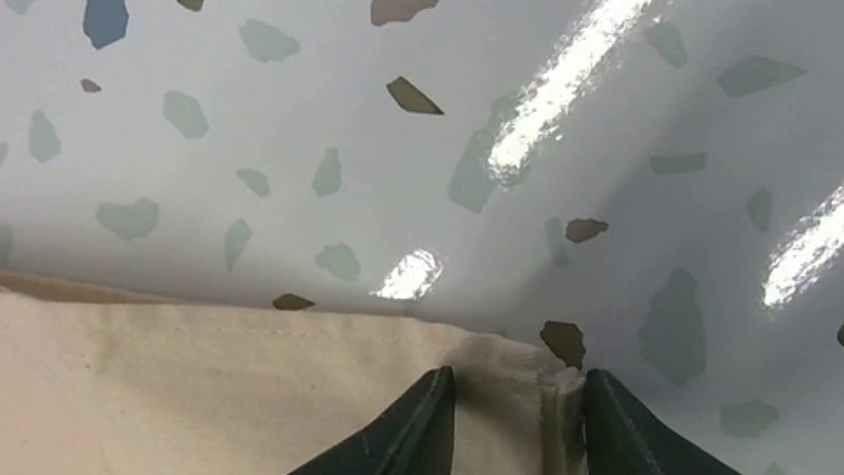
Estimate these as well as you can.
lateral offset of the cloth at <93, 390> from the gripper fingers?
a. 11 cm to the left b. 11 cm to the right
a
